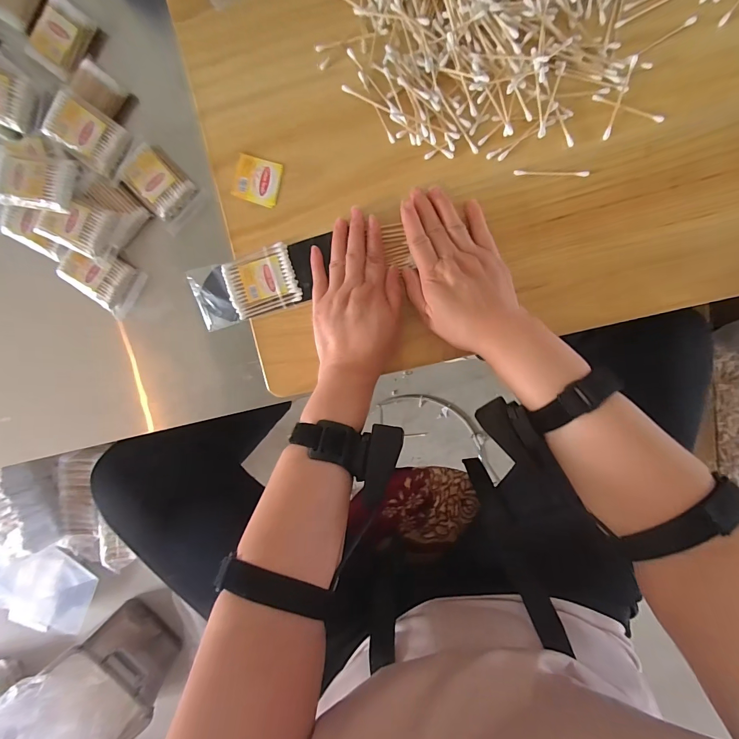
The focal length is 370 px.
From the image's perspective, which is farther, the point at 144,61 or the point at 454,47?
the point at 144,61

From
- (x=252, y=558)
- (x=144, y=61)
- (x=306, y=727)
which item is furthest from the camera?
(x=144, y=61)

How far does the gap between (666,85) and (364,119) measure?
11.46 inches

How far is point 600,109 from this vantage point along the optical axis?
1.180ft

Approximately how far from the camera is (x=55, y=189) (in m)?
0.404

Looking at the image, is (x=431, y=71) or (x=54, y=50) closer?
(x=431, y=71)

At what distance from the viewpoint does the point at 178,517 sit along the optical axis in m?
0.538

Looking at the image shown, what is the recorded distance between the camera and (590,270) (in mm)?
381

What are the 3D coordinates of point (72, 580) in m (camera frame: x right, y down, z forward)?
(-0.742, 0.527, 0.926)

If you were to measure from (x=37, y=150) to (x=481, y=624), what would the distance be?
679 mm

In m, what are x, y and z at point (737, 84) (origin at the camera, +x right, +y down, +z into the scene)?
(0.357, -0.276, 0.359)

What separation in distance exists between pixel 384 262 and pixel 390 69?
184 millimetres

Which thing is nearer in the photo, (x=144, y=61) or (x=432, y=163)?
(x=432, y=163)

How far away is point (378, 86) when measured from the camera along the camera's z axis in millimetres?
365

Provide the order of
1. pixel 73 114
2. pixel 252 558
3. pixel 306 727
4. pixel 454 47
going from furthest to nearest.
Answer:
1. pixel 73 114
2. pixel 454 47
3. pixel 252 558
4. pixel 306 727

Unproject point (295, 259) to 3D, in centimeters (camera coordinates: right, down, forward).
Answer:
(-7.8, -11.7, 39.2)

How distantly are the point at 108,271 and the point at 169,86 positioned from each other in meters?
0.241

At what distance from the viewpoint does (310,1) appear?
359mm

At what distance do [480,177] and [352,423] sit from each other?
0.276 meters

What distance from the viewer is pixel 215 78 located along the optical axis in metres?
0.368

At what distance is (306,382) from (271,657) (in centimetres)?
24.6

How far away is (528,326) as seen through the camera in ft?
1.084

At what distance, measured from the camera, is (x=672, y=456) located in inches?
10.91
